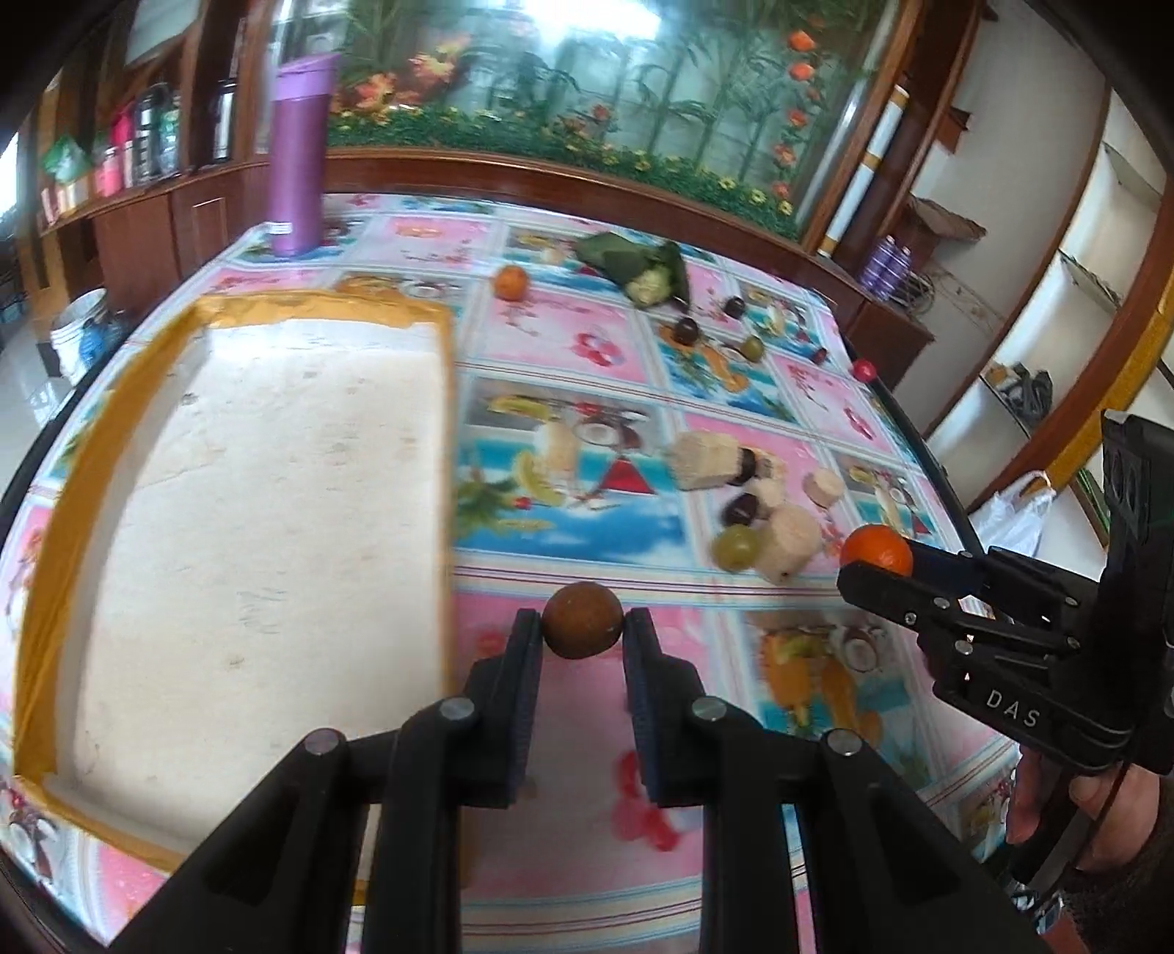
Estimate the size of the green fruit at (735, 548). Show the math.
Real size ≈ 2.6 cm
Endpoints: (726, 572), (745, 526)
Size in the image = sqrt((745 - 726)^2 + (572 - 526)^2) = 50 px
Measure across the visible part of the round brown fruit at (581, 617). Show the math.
Real size ≈ 2.1 cm
Endpoints: (570, 584), (594, 655)
Size in the image = sqrt((594 - 570)^2 + (655 - 584)^2) = 75 px
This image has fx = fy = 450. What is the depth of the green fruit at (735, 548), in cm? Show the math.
Depth = focal length * real size / size in the image = 450 * 2.6 / 50 = 23.4 cm
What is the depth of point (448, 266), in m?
0.37
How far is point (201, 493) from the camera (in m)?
0.17
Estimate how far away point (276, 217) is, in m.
0.30
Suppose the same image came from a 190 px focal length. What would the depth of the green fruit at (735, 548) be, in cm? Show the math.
Depth = focal length * real size / size in the image = 190 * 2.6 / 50 = 9.9 cm
